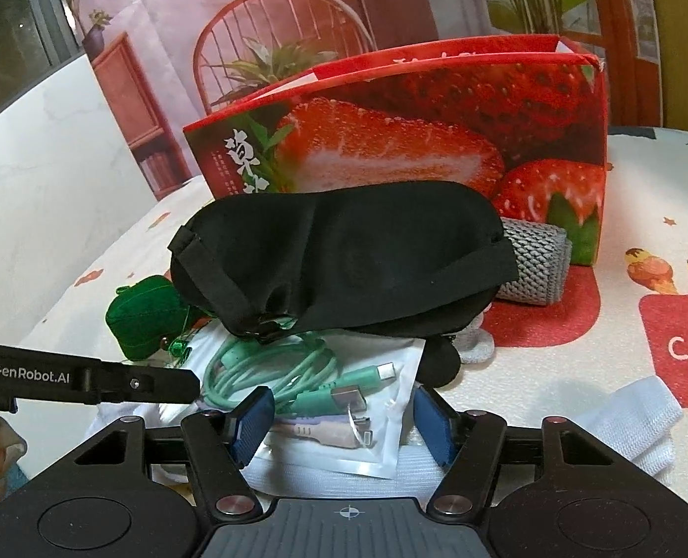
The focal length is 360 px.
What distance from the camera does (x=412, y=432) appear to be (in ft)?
0.476

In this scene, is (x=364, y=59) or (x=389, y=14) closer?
(x=364, y=59)

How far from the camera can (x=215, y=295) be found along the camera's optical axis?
0.717 ft

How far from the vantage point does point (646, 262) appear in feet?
0.602

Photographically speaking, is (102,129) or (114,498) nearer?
(114,498)

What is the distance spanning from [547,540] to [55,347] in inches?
18.61

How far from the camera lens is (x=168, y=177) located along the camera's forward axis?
35.95 inches

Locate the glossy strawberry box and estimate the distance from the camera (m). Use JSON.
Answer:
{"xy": [412, 128], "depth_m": 0.197}

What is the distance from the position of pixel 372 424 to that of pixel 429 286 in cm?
6.8

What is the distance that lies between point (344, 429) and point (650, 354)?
6.27 inches

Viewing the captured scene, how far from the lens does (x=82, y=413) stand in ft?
0.740

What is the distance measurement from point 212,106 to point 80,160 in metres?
0.590

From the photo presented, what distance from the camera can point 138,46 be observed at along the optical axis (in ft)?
2.161

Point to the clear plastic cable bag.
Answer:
(387,439)

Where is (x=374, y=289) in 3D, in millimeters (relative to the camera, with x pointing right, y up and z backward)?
(16, -5, -192)

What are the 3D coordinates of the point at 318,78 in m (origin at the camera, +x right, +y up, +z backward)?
(-0.032, 0.259, -0.426)

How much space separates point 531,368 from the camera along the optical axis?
0.160m

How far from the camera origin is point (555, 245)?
16.5 cm
